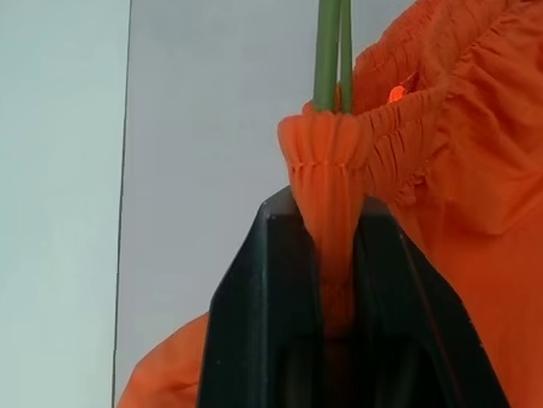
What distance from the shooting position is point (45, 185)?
342mm

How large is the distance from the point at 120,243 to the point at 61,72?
0.539 ft

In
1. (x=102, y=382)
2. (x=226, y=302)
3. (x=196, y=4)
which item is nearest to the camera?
(x=226, y=302)

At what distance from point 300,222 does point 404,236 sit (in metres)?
0.015

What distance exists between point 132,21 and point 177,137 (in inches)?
4.72

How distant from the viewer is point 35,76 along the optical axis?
0.385 m

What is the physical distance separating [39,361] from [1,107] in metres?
0.215

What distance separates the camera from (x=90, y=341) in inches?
11.34

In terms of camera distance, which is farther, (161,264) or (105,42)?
(105,42)

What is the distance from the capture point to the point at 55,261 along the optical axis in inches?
12.47

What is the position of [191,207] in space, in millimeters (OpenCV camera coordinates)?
(-49, 2, 291)

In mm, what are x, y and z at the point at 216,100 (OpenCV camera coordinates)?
(-36, -68, 308)

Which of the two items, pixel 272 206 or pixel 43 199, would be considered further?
pixel 43 199

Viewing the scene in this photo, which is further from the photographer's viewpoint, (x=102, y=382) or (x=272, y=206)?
(x=102, y=382)

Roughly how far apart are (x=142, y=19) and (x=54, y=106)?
96 mm

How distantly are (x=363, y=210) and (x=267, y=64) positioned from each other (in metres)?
0.245

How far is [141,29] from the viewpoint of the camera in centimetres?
35.5

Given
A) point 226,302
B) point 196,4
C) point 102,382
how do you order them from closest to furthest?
point 226,302
point 102,382
point 196,4

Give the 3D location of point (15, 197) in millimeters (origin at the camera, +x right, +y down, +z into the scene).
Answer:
(-190, -4, 349)

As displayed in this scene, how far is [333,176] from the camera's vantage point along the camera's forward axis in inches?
2.83

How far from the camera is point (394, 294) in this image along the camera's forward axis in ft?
0.210

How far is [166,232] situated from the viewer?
0.960 feet

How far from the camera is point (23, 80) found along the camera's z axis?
389 mm
